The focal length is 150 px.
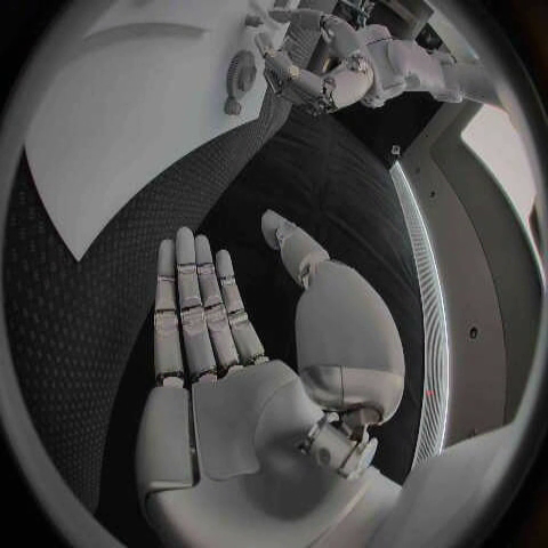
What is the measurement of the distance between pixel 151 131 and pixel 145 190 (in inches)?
1.98

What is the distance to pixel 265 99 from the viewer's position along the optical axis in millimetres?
276

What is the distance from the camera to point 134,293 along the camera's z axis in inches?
6.25

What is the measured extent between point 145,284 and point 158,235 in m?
0.063

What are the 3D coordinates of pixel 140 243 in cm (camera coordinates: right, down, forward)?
(-15.4, -2.8, 14.4)

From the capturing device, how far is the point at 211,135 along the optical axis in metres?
0.177

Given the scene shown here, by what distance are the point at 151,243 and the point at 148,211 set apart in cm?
4.0

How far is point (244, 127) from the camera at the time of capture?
26.9 centimetres

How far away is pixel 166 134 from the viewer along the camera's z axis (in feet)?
0.342

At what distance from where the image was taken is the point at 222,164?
0.267 meters

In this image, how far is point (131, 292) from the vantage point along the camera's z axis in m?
0.153

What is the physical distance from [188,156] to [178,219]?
8.1 cm

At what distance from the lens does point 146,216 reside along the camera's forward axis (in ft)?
0.451

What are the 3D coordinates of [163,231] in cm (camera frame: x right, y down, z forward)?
(-14.9, -4.7, 18.3)

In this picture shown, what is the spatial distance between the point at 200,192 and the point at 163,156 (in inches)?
4.85

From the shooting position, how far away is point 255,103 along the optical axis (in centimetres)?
23.8

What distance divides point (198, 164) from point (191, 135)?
55mm

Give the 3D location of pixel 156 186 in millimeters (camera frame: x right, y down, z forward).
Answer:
(-126, -77, 134)
